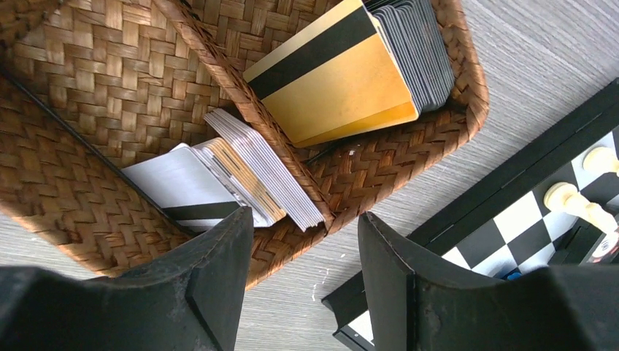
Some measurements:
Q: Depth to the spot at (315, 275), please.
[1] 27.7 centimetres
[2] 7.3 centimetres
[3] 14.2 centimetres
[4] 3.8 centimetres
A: [1]
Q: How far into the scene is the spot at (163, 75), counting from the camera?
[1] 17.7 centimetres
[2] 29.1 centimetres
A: [1]
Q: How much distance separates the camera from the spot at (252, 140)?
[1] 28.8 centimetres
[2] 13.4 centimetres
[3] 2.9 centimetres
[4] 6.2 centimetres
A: [2]
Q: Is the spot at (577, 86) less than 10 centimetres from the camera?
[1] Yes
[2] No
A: [2]
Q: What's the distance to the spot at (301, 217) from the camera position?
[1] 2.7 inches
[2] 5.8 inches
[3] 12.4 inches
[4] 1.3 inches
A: [2]
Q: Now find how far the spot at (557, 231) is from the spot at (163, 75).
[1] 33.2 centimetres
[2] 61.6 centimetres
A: [1]
